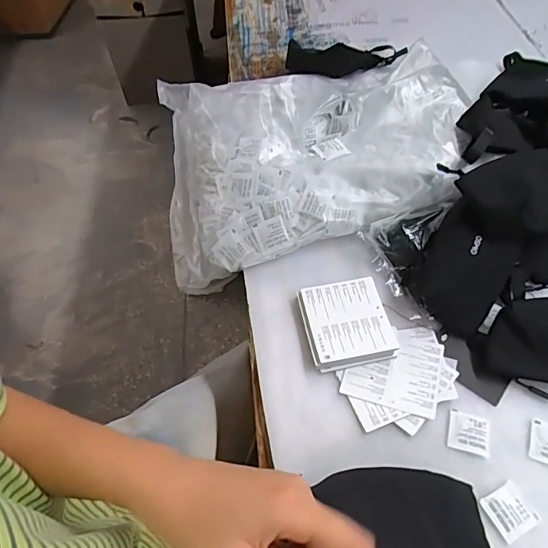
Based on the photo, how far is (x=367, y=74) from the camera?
733 mm

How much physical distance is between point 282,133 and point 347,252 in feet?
0.634

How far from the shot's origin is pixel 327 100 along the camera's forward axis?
2.167ft

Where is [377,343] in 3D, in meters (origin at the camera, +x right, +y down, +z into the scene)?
(0.115, 0.077, 0.494)

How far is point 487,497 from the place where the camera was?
0.417m

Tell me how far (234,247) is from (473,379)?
31.9 centimetres

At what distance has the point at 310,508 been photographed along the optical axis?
23.0 cm

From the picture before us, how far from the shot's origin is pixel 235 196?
1.901ft

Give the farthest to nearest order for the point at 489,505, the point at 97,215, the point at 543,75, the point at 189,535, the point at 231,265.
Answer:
1. the point at 97,215
2. the point at 543,75
3. the point at 231,265
4. the point at 489,505
5. the point at 189,535

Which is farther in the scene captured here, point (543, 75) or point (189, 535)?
point (543, 75)

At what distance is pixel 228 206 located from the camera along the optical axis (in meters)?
0.583

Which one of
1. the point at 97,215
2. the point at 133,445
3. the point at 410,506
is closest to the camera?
the point at 133,445

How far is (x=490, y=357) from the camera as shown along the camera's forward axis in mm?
492

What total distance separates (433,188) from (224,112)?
1.041ft

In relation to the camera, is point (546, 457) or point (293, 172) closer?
point (546, 457)

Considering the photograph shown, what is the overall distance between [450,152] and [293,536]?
517mm

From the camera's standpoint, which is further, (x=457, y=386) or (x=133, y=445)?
(x=457, y=386)

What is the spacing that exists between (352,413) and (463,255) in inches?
8.70

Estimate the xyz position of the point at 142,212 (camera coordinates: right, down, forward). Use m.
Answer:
(-0.509, -0.239, 1.721)

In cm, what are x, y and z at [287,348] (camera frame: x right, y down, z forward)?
(1.5, 8.5, 50.4)

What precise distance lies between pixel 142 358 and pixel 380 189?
3.247 ft

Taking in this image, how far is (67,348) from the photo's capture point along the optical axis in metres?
1.369

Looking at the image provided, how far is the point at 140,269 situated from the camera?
1.518m
